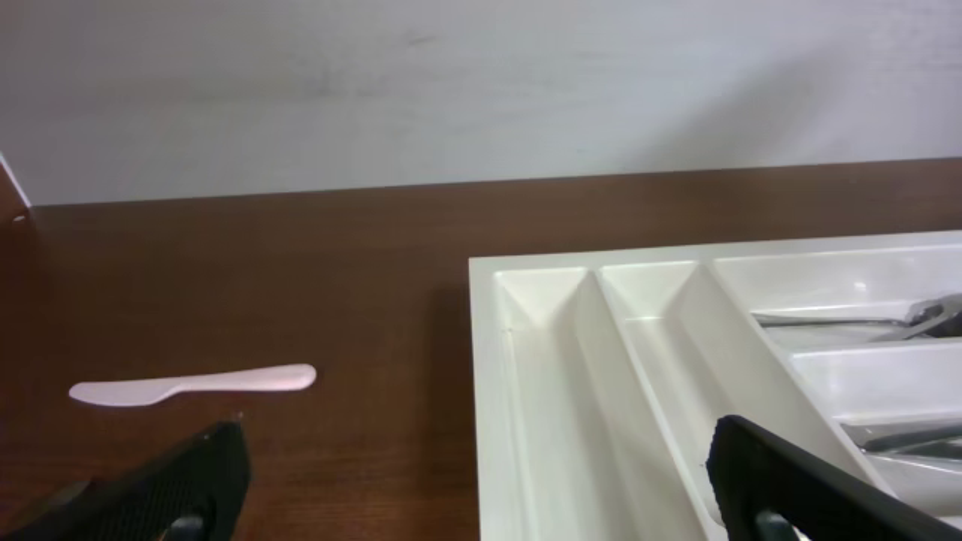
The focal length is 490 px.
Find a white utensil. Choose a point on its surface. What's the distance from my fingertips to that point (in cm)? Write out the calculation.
Where the fingertips would meet: pixel (478, 444), depth: about 9.5 cm
White utensil: pixel (292, 376), depth: about 34.1 cm
Forward = object depth - fingertip depth = 34.1 - 9.5 = 24.6 cm
Right of the fingertips: about -13.3 cm
Down from the fingertips: about 4.0 cm
Straight-line distance = sqrt(forward^2 + right^2 + down^2) = sqrt(24.6^2 + (-13.3)^2 + 4.0^2) = 28.2 cm
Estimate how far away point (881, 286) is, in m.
0.380
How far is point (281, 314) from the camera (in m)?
0.407
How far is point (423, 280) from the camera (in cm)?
44.1
